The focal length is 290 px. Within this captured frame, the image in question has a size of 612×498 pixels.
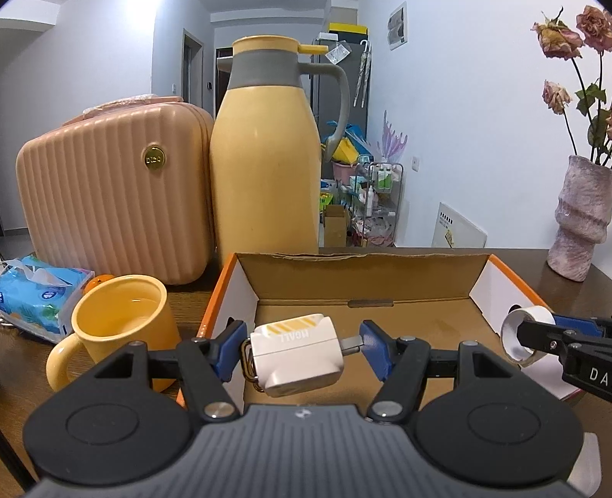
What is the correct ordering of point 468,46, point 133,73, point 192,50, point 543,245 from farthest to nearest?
point 192,50 > point 133,73 > point 468,46 > point 543,245

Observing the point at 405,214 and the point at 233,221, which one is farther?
the point at 405,214

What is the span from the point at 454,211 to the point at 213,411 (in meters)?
1.394

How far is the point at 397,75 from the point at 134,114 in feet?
6.899

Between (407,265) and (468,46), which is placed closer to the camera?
(407,265)

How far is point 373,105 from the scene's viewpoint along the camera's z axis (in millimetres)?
2417

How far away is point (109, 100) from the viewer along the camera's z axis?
6.210 ft

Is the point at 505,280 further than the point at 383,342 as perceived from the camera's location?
Yes

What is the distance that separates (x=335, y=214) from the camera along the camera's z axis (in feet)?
6.960

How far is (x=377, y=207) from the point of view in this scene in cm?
198.5

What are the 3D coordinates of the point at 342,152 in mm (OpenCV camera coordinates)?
(321, -840, 2394)

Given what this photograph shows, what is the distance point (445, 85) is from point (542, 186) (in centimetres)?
82.3

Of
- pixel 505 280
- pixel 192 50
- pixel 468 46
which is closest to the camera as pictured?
pixel 505 280

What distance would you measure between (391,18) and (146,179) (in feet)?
7.556

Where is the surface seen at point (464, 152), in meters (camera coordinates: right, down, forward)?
(0.734, -0.450, 1.137)

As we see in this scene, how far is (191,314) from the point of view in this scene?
318 millimetres

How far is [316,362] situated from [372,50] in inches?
116.01

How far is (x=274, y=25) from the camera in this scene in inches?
132.33

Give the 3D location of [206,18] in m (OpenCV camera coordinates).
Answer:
(-1.423, -3.353, 2.974)

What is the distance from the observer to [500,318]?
0.280 m

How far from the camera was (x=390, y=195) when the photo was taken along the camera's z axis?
193.9cm

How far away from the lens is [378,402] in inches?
2.46

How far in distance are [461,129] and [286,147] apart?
3.970 feet
